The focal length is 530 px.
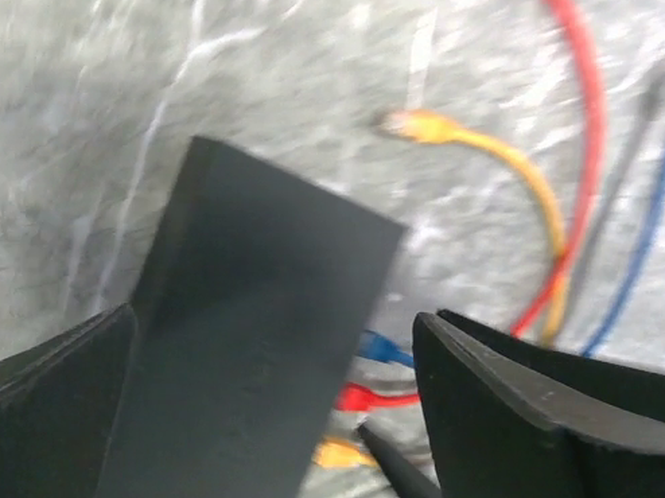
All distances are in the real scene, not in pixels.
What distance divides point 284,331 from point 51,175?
103 millimetres

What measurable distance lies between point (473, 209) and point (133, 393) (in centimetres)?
20.1

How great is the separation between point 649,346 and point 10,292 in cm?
49.7

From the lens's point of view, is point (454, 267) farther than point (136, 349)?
Yes

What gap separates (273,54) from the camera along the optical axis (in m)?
0.206

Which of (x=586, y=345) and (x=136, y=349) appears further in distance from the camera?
(x=586, y=345)

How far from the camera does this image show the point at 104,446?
0.409 ft

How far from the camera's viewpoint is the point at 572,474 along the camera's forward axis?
66 mm

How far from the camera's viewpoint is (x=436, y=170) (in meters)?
0.273

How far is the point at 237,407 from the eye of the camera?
207mm

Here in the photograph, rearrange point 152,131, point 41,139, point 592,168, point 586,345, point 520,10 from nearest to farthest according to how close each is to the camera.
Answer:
point 41,139 → point 152,131 → point 520,10 → point 592,168 → point 586,345

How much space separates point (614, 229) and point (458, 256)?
160mm

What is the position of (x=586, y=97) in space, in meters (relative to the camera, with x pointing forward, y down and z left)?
(0.331, -0.092, -0.153)

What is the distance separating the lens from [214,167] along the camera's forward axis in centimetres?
17.6

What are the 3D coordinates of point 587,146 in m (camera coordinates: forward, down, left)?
(0.345, -0.065, -0.160)

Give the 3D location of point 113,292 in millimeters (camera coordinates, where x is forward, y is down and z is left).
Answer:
(192, 16, 82)

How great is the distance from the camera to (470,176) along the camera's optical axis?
11.37 inches

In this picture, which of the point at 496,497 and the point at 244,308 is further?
the point at 244,308

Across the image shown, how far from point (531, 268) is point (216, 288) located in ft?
0.747

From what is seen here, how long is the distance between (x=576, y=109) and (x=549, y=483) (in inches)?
12.02

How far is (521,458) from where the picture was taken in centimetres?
8.1

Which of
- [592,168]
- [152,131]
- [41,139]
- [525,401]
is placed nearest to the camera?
[525,401]

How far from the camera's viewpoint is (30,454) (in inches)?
3.50
